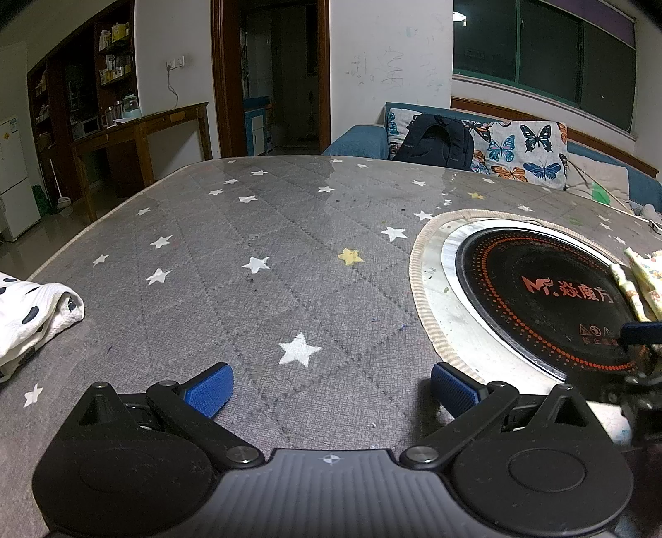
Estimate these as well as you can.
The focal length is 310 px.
nearest pick (point (372, 274), the wooden sideboard at (141, 137)) = point (372, 274)
nearer to lens (the round cooktop at (538, 298) / the black backpack at (439, 141)) = round cooktop
depth to the table at (269, 248) (meters) = 0.260
point (334, 318) z distance from camera (meters) = 0.191
distance from point (557, 389) to point (334, 318) (meters) = 0.136
depth at point (408, 147) (meters) = 1.240
foreground pick, point (341, 142) vs point (377, 397) = point (377, 397)
camera range to point (414, 70) (meters) = 1.488
